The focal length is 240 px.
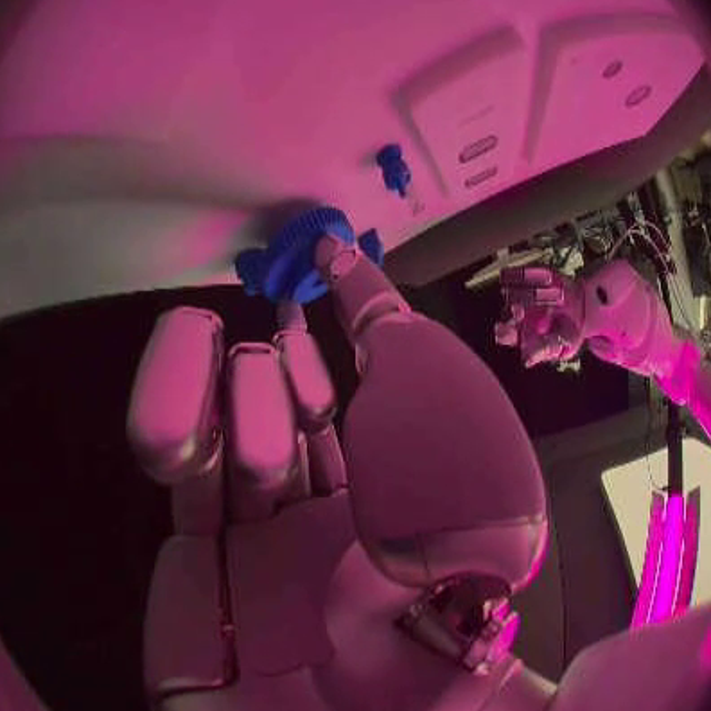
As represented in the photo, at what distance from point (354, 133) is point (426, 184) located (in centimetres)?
7.8

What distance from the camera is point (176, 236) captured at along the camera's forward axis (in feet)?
0.314

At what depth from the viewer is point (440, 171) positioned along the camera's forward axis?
123mm

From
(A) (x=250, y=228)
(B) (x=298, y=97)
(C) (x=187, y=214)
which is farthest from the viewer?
(A) (x=250, y=228)

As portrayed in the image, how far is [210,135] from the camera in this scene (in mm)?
58

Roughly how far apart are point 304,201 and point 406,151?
60mm

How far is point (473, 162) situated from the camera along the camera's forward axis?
119 millimetres

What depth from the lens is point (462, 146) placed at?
0.102m

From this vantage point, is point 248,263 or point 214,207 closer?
point 214,207

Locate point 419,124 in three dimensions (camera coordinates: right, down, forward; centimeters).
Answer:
(2.8, -7.8, 8.2)

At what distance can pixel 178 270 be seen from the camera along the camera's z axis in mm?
123

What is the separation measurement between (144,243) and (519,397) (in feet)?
9.882

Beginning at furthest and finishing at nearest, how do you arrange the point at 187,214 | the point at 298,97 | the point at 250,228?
the point at 250,228 > the point at 187,214 > the point at 298,97

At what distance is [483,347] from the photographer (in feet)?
7.847

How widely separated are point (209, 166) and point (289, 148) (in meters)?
0.033

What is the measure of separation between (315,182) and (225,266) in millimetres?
83

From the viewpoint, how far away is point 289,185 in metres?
0.105

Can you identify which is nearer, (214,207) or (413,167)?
(214,207)

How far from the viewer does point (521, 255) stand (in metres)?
1.180

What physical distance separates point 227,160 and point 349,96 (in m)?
0.049

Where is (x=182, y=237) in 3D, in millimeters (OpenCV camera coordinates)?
(-89, -49, 99)

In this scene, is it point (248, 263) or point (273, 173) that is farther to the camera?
point (248, 263)

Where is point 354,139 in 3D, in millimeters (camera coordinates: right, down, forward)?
(0, -77, 90)
